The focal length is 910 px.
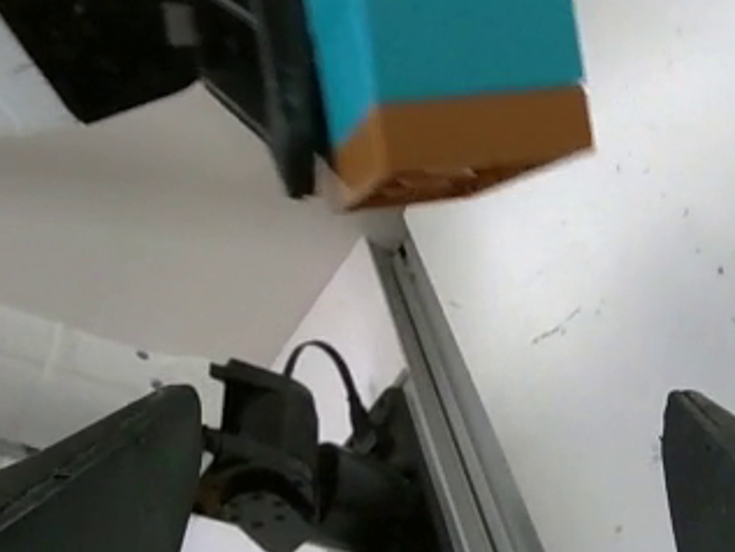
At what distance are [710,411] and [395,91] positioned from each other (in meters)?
0.063

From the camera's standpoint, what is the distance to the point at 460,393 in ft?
1.936

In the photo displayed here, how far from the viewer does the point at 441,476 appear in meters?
0.549

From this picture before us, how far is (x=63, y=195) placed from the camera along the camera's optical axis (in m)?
0.743

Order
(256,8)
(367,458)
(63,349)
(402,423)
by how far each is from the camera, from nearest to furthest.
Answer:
(256,8), (63,349), (367,458), (402,423)

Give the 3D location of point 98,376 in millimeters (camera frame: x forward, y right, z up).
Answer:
(475, -135, -51)

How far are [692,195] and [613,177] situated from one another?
0.244 feet

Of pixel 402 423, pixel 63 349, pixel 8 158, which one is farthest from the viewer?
pixel 8 158

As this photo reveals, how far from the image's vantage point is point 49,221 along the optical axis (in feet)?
2.473

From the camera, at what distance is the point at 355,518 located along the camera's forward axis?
53.8cm

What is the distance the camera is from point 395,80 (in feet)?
0.406

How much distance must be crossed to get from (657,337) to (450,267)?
0.237 metres

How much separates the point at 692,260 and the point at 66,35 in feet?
1.001

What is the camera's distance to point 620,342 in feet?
1.553

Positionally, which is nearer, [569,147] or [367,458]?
[569,147]

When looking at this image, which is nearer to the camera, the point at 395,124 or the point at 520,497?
the point at 395,124

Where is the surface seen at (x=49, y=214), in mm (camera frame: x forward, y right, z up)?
(750, -249, 48)

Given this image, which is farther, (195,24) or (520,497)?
(520,497)

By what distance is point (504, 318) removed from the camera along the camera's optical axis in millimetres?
580

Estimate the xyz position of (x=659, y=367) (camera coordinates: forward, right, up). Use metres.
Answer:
(0.438, 0.145, -0.045)

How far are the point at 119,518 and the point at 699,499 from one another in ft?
0.255

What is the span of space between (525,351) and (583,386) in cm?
6.5

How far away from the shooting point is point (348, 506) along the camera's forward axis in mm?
534
